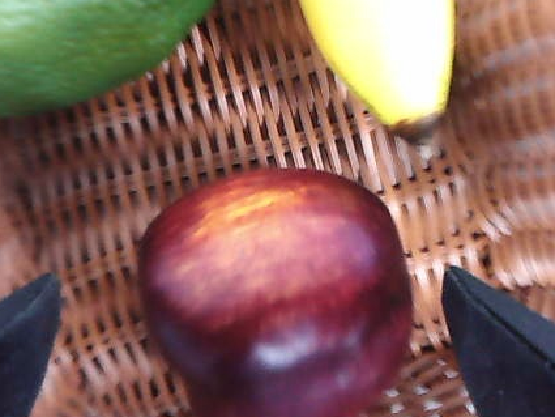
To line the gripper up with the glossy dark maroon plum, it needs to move 0.4 centimetres to the right.
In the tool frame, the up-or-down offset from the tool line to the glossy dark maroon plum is 0.4 centimetres down.
